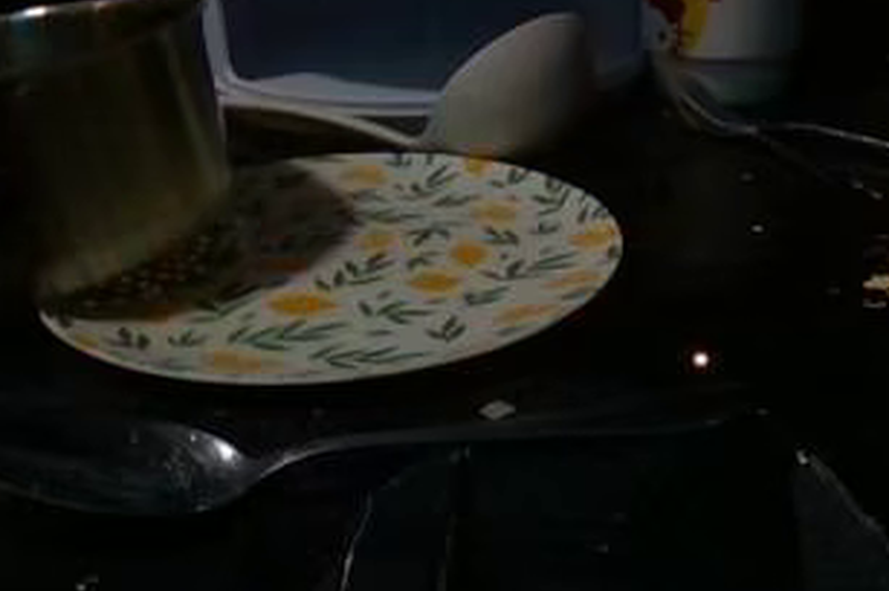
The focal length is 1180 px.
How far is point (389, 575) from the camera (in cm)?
8.6
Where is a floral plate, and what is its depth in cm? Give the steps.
Position in the image: (380, 262)
Endpoints: (97, 292), (621, 240)
Apparent size = √((621 - 97)² + (292 - 240)²) = 527 px
True size ≈ 16.6 cm
Depth = focal length × true size / apparent size = 1180 × 16.6 / 527 = 37.2 cm
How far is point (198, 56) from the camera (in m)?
0.381
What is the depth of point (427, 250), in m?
0.400
